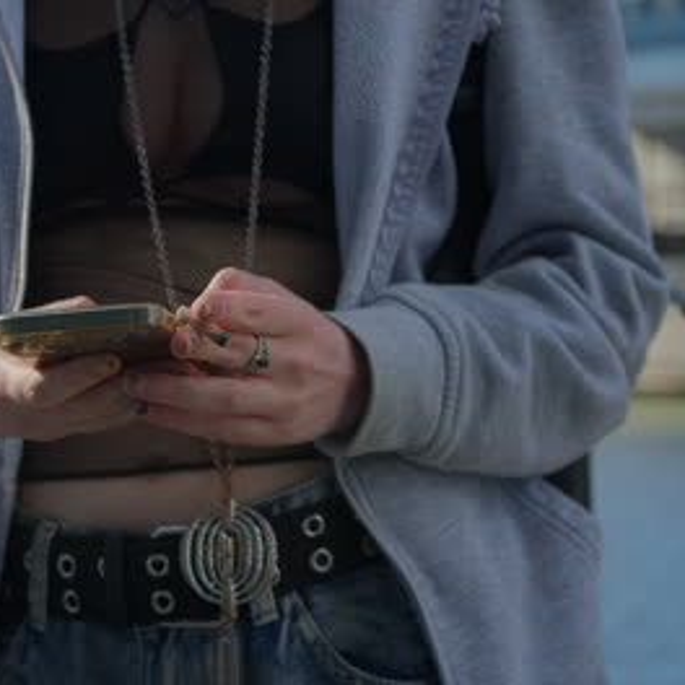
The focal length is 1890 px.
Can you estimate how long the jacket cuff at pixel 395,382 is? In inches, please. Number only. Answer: 3.7
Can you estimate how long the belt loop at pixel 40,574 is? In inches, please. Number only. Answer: 2.8
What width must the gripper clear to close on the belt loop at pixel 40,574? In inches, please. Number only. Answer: 0.6
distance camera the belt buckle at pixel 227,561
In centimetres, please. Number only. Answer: 120.9
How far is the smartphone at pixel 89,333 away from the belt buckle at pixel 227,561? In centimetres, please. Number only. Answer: 24.2
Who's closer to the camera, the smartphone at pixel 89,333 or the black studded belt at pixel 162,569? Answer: smartphone
